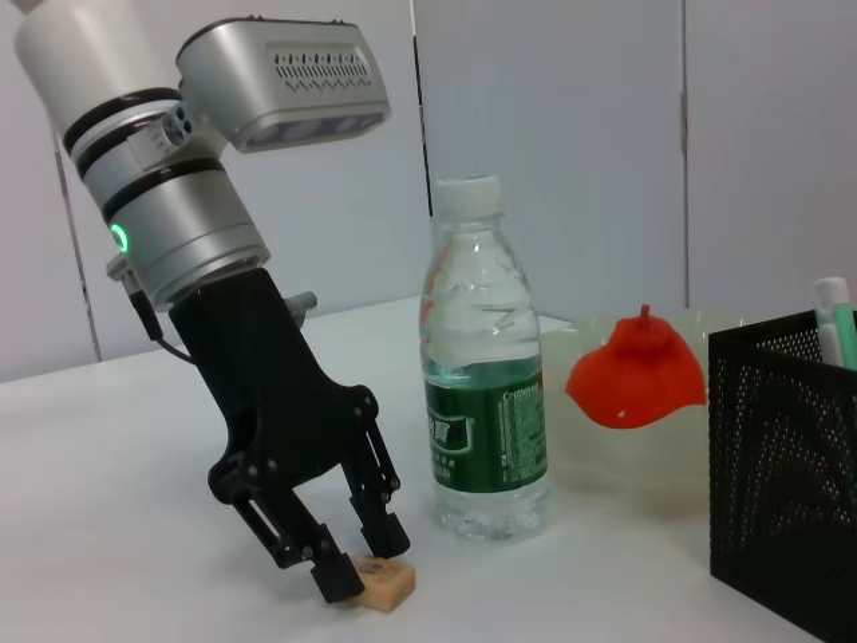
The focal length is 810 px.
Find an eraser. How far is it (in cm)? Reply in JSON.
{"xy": [383, 586], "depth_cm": 35.5}
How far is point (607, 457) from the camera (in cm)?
43.7
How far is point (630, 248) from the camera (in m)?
0.735
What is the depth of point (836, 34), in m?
0.533
